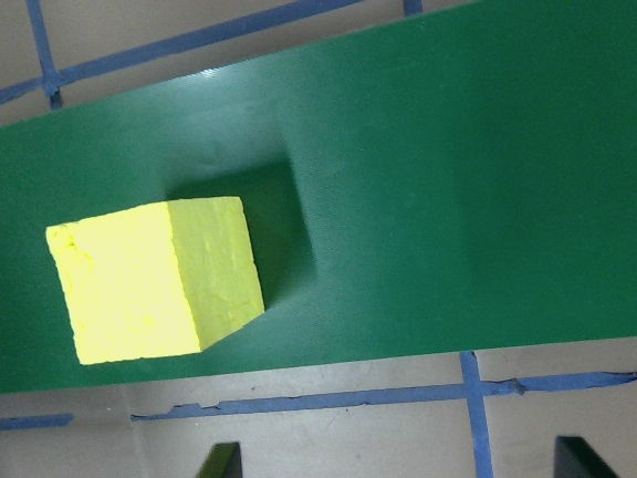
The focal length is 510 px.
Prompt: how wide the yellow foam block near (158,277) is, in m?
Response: Around 0.082m across.

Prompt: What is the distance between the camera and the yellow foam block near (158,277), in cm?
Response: Close to 20.0cm.

